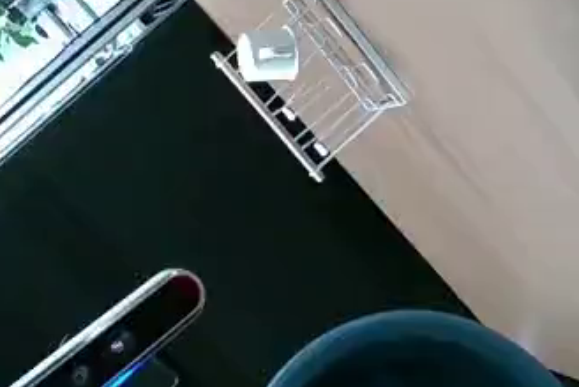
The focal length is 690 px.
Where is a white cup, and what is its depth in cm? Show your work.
Location: (269, 50)
Edge pixels: (237, 53), (297, 53)
Size in pixels = 297 − 237 = 60 px
Real size ≈ 8.6 cm
Depth = focal length × real size / size in pixels = 690 × 8.6 / 60 = 98.9 cm
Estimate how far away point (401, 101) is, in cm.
105.9
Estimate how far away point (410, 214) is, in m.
1.429
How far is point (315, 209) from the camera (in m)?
1.526
